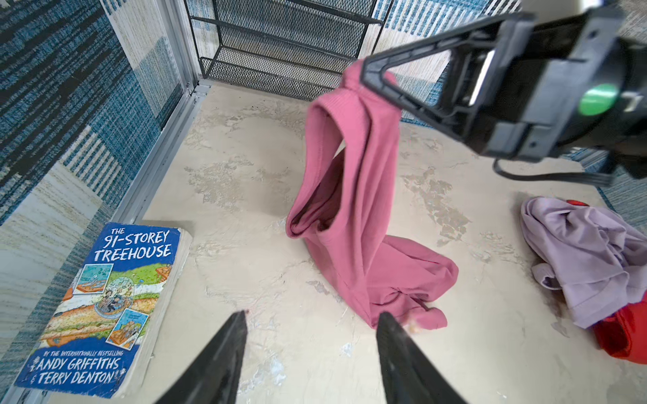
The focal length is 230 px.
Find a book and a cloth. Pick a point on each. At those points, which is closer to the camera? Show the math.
Book: at (93, 349), depth ≈ 27.9 cm
Cloth: at (387, 274), depth ≈ 37.1 cm
Comparison: 27.9 < 37.1
Closer: book
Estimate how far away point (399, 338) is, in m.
0.074
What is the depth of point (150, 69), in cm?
48.0
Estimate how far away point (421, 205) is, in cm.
51.2
